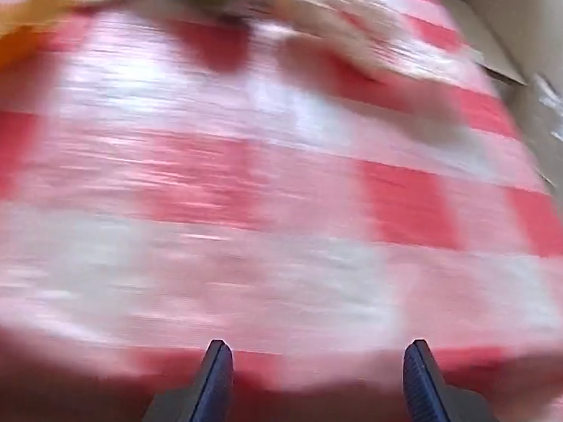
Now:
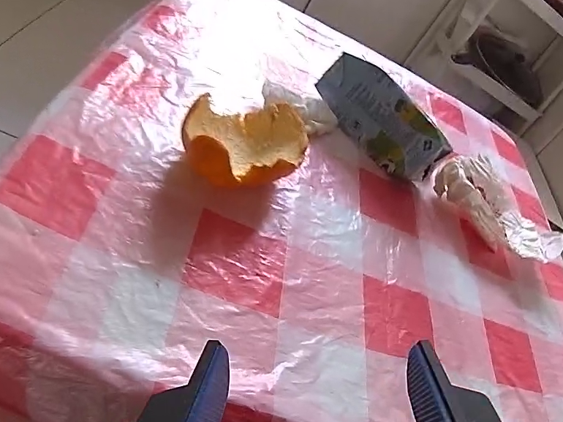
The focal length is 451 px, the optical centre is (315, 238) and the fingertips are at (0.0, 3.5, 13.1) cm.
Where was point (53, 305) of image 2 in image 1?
out of view
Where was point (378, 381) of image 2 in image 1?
[155, 260]
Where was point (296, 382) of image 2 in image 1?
[29, 277]
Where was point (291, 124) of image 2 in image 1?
out of view
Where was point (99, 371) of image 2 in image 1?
out of view
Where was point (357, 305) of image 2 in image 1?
[130, 167]
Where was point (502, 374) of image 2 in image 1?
[388, 229]
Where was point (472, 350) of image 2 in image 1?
[334, 203]
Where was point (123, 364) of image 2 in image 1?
out of view
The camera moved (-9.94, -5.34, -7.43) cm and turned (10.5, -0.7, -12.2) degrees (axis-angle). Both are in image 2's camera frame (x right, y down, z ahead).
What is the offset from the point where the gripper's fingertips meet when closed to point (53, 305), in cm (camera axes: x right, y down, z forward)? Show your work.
Same point in image 1: out of view, so can't triangulate
Estimated depth: about 17.0 cm
Right of the camera: about -11.3 cm
Down from the camera: about 2.9 cm
Offset = (right, down, depth) - fingertips = (-11.3, 2.9, 17.0) - (0.0, 3.5, 13.1) = (-11.3, -0.6, 3.9) cm
If I closed now, would that point be between the fingertips? no
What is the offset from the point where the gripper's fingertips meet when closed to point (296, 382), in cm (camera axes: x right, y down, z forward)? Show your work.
Same point in image 1: (29, 277)
Lens distortion: too large to triangulate
Estimated depth: about 21.1 cm
Right of the camera: about -0.9 cm
Down from the camera: about 7.0 cm
Offset = (right, down, depth) - fingertips = (-0.9, 7.0, 21.1) - (0.0, 3.5, 13.1) = (-0.9, 3.5, 8.0) cm
If I closed now, would that point be between the fingertips? no
